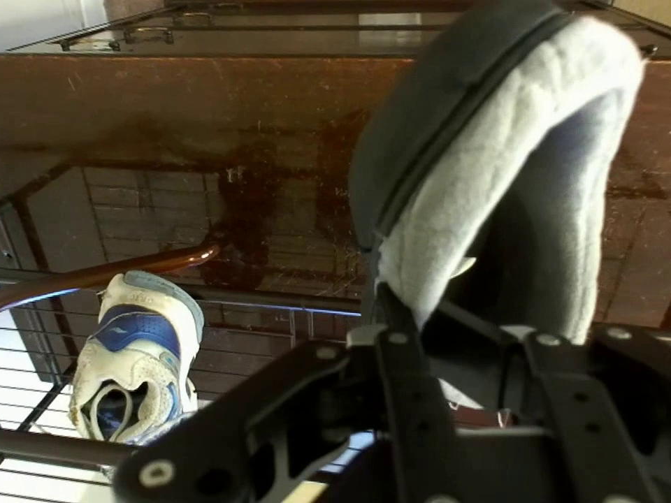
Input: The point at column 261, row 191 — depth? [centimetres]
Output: 56.7 centimetres
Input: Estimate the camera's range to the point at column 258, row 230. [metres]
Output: 0.595 metres
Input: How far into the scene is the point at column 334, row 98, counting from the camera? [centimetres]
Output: 50.0 centimetres
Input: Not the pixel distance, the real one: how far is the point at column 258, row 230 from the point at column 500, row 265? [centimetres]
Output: 44.3 centimetres
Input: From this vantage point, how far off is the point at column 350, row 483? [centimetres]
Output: 8.4 centimetres
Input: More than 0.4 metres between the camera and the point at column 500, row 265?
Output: no
